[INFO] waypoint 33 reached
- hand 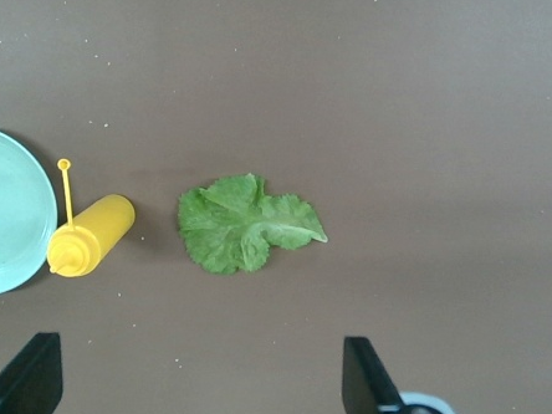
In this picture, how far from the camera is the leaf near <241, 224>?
0.551 m
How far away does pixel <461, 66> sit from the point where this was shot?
0.535 m
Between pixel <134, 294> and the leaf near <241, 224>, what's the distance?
0.156 m
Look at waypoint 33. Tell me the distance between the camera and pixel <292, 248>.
0.547 m
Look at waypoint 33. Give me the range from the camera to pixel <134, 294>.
0.571 m
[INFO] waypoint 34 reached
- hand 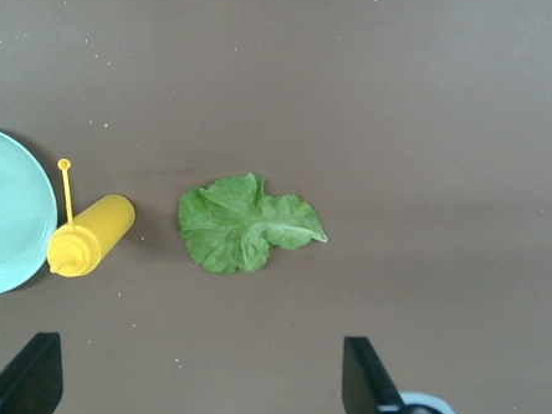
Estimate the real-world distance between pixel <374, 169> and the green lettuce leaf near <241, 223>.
0.163 m
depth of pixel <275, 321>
0.588 m
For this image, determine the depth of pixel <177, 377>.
0.597 m
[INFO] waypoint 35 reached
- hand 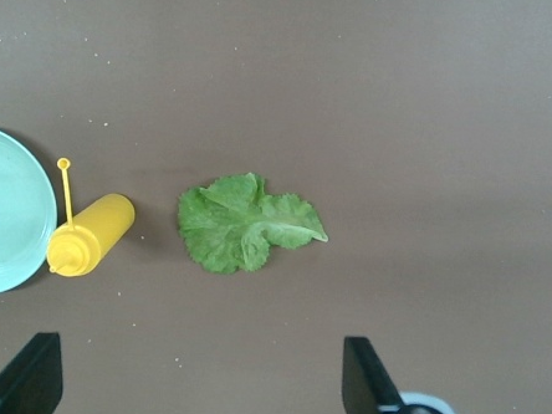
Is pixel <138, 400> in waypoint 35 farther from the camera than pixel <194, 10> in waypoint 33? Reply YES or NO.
YES
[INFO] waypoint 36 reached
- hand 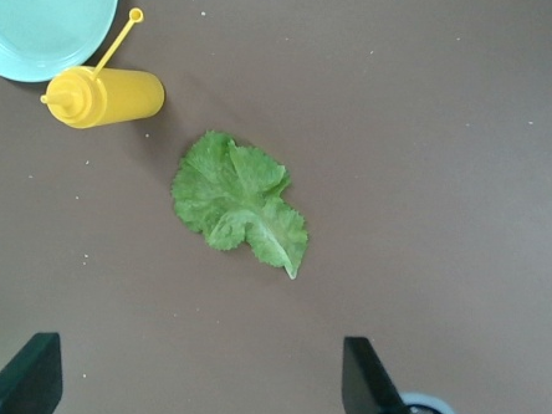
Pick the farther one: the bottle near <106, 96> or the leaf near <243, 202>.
the leaf
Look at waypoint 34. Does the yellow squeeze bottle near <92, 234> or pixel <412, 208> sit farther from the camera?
pixel <412, 208>
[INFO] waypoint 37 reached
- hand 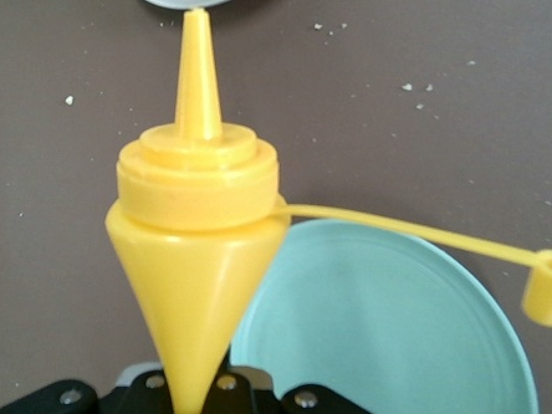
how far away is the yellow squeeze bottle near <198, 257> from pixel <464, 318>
0.223 m
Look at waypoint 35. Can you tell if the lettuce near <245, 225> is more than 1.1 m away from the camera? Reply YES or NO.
NO
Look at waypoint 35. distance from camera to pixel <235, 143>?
0.537 m
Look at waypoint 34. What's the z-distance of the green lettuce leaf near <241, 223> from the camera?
0.551 m
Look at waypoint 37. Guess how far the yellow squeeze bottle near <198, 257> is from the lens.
0.103 m
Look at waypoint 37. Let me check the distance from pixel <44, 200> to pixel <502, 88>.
0.385 m
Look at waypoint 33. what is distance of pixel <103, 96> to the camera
0.518 m
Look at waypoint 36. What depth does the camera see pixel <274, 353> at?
0.538 m
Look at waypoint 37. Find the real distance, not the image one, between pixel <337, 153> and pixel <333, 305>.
0.099 m
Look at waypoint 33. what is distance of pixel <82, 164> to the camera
0.533 m
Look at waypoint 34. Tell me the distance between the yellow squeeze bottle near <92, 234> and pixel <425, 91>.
0.381 m
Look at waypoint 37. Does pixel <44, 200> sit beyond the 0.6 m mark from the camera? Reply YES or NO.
NO
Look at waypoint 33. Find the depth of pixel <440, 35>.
0.526 m
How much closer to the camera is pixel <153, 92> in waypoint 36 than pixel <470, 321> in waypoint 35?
0.153 m
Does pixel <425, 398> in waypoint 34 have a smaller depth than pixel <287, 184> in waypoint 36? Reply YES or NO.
NO
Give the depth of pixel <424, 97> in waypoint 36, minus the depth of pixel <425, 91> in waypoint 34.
-0.079 m
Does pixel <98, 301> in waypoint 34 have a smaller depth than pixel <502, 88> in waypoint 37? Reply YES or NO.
NO
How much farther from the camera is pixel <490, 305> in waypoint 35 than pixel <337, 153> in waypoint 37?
0.275 m
